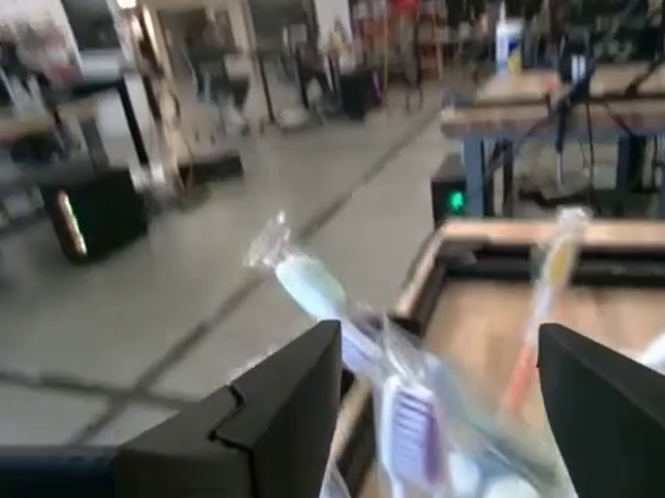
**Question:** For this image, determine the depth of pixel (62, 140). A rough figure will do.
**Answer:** 3.3 metres.

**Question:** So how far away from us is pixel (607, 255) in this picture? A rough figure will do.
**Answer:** 0.5 metres.

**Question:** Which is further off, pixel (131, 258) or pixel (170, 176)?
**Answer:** Pixel (170, 176).

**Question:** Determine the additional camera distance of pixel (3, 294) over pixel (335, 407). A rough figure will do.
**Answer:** 2.9 metres.

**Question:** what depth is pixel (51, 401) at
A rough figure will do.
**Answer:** 2.0 metres.

